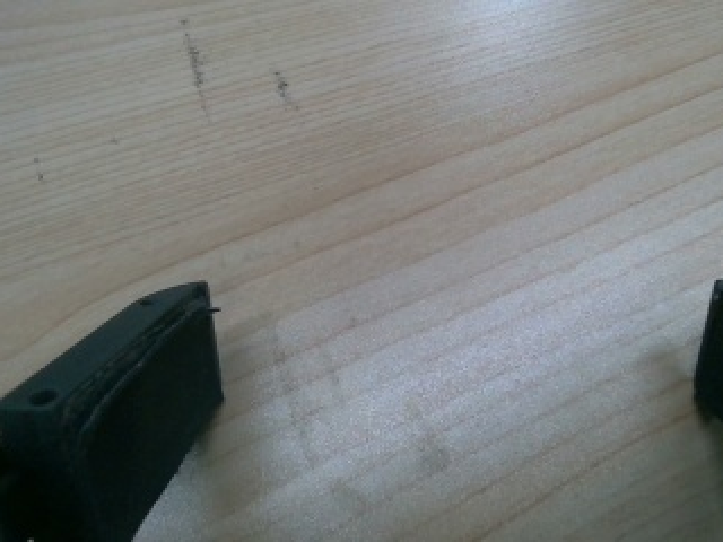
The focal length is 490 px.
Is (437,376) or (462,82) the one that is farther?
(462,82)

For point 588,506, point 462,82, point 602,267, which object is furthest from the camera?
point 462,82

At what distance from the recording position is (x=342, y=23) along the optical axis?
0.16m

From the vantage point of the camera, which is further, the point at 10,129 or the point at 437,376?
the point at 10,129

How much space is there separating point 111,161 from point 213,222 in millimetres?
38

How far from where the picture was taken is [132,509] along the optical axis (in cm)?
7.1

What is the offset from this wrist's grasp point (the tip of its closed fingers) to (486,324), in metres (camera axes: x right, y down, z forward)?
(0.012, 0.006, 0.008)

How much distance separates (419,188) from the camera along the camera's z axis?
136 millimetres

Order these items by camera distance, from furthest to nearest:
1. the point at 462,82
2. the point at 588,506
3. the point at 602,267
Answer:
the point at 462,82
the point at 602,267
the point at 588,506

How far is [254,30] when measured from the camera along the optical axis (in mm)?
164

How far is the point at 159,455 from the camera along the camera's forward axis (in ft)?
0.25

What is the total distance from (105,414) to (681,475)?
0.374ft

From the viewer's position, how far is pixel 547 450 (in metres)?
0.11

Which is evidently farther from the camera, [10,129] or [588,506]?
[10,129]

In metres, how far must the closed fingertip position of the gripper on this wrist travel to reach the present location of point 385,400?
0.03

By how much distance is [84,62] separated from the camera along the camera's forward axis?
0.535ft

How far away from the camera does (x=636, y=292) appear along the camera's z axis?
120 mm

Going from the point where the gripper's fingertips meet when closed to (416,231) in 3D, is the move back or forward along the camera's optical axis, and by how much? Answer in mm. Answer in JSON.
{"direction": "forward", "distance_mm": 19}

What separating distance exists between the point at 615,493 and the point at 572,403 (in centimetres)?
2.1

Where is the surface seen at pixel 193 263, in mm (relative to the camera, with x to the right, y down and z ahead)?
(-43, -2, 132)

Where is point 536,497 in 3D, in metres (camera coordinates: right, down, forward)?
(0.039, 0.050, 0.104)

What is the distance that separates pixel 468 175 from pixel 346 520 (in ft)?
0.30

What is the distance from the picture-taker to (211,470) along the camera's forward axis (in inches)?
4.44

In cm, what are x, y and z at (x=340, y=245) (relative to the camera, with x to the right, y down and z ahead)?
(-0.5, -0.7, 13.1)

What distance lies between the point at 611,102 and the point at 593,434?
0.10m

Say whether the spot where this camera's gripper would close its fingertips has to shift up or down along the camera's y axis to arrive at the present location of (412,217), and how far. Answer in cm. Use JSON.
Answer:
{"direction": "up", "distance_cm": 2.2}

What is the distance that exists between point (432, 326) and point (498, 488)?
40mm
